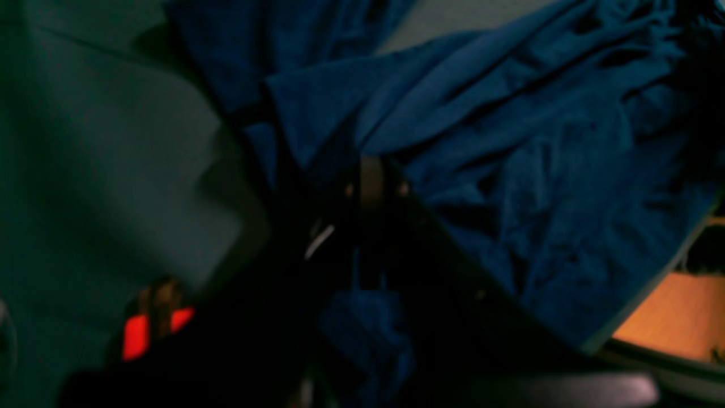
**Question:** Distance of the point at (x=92, y=100) from the lens?
[A] 16.5 centimetres
[B] 31.5 centimetres
**Answer:** [A] 16.5 centimetres

**Question:** Distance of the point at (x=95, y=56) from the lens?
[A] 25.5 centimetres
[B] 39.2 centimetres
[C] 16.6 centimetres
**Answer:** [C] 16.6 centimetres

**Question:** Distance of the point at (x=231, y=268) from the lens?
[A] 8.7 centimetres
[B] 17.9 centimetres
**Answer:** [B] 17.9 centimetres

**Question:** Distance of the point at (x=566, y=54) from the lens?
[A] 5.0 centimetres
[B] 23.6 centimetres
[C] 10.9 centimetres
**Answer:** [B] 23.6 centimetres

**Question:** Distance of the point at (x=79, y=230) from the lens?
[A] 16.1 centimetres
[B] 33.3 centimetres
[C] 7.7 centimetres
**Answer:** [A] 16.1 centimetres

